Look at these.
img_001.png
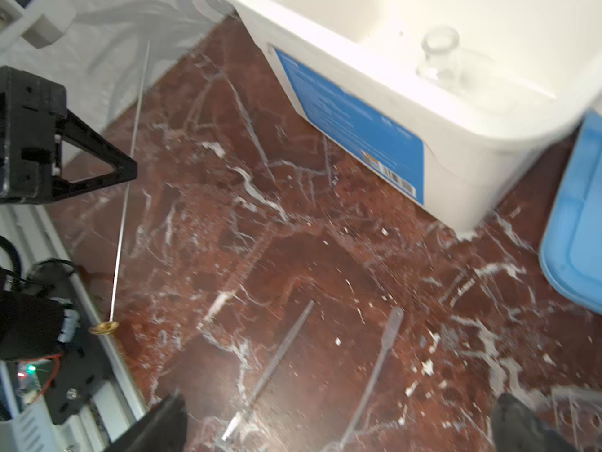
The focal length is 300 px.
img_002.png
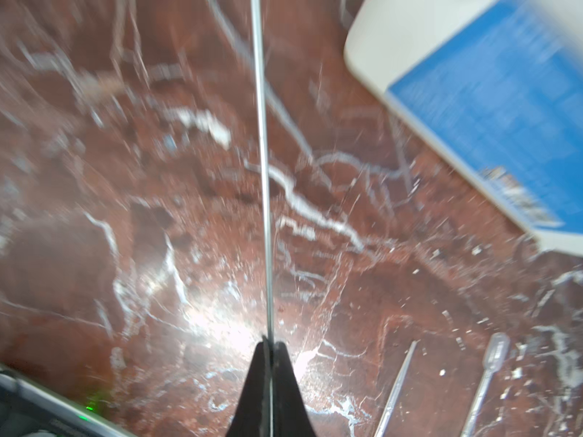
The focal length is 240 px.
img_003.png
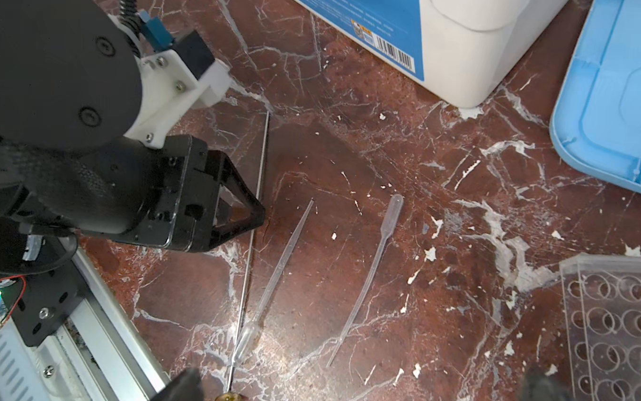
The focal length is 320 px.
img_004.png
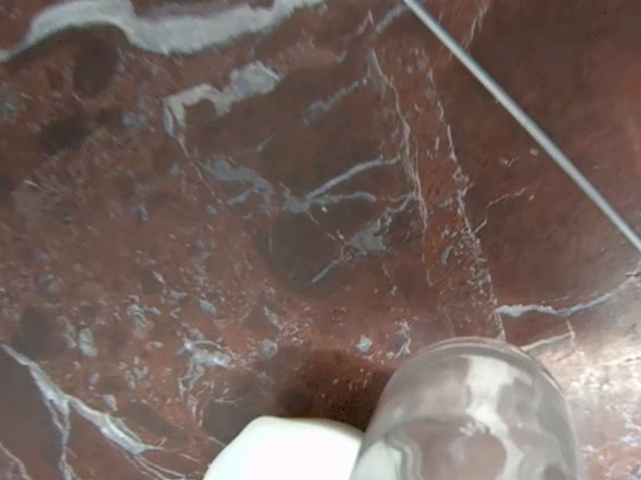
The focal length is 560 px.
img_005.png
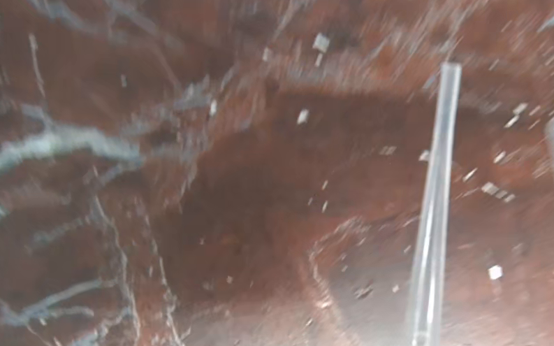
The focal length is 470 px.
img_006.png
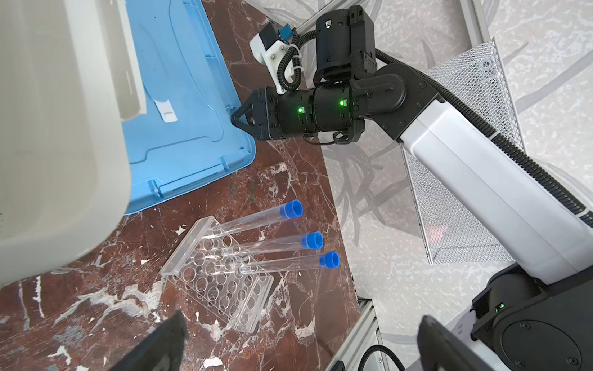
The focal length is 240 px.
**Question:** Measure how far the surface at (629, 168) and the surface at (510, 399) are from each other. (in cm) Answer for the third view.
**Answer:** Close to 18.1 centimeters.

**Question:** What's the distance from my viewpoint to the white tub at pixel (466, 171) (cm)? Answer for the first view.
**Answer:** 18.6 centimeters, roughly.

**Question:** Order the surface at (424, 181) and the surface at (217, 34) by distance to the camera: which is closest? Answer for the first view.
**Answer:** the surface at (424, 181)

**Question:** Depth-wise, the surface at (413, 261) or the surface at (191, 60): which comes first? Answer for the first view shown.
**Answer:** Going with the surface at (413, 261).

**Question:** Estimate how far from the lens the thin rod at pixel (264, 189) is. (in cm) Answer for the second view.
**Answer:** Approximately 20.4 centimeters.

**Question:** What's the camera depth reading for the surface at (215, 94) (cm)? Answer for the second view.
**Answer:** 19.6 centimeters.

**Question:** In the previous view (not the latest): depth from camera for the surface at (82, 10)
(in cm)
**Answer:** Depth: 18.4 centimeters.

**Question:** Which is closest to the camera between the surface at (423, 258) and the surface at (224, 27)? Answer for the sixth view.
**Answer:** the surface at (224, 27)

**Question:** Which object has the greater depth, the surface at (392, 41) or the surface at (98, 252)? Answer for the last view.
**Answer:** The farther one is the surface at (392, 41).

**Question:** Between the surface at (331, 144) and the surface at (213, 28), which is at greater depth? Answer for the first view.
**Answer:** The surface at (213, 28).

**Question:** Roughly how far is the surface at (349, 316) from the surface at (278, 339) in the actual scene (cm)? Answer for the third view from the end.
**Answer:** Around 2.4 centimeters.

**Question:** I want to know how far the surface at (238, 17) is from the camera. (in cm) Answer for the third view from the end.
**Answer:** Looks like 16.3 centimeters.

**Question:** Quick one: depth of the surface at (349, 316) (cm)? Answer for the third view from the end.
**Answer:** The surface at (349, 316) sits about 16.9 centimeters away.

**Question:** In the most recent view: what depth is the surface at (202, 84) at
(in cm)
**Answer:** 37.1 centimeters from the camera.

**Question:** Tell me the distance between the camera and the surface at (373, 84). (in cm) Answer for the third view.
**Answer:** Close to 31.0 centimeters.

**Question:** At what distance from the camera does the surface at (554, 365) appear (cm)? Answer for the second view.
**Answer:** The depth is 27.5 centimeters.

